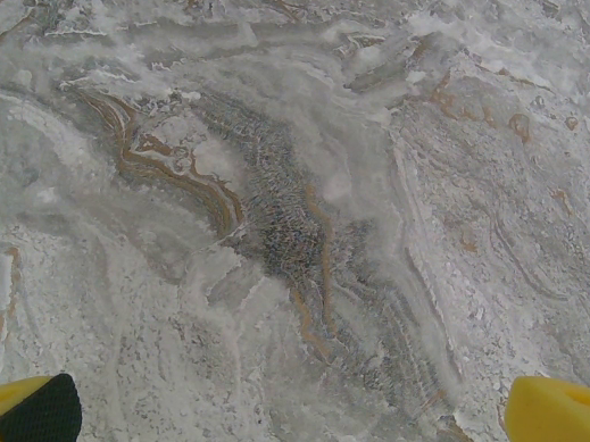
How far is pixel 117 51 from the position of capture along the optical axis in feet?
0.61

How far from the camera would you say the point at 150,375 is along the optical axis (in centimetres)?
15.4

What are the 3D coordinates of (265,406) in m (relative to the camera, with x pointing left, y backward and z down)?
(0.011, -0.162, 0.068)

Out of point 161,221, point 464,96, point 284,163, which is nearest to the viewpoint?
point 161,221

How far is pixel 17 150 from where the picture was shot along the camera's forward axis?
0.16 metres

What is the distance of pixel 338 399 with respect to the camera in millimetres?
169

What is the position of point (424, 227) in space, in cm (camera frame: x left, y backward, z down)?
(-5.8, -20.1, 0.3)

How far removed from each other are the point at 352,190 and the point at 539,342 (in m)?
0.11

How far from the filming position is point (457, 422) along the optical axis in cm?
17.9

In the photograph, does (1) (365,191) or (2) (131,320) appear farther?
(1) (365,191)

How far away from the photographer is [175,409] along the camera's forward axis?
0.15 meters

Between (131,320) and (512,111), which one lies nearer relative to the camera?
(131,320)

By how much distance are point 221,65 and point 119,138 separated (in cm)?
5.5

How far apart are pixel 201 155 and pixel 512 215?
0.484ft

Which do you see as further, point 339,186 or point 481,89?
point 481,89

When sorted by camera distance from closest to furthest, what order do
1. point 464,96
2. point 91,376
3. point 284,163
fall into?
point 91,376 → point 284,163 → point 464,96

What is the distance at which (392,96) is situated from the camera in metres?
0.22

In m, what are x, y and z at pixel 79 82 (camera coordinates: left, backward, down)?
(0.087, -0.177, -0.056)

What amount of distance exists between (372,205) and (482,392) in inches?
3.60

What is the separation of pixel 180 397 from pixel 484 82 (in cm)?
20.9

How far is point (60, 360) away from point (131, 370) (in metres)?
0.02

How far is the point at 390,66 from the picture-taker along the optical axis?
0.22 meters

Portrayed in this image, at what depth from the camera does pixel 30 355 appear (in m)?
0.15
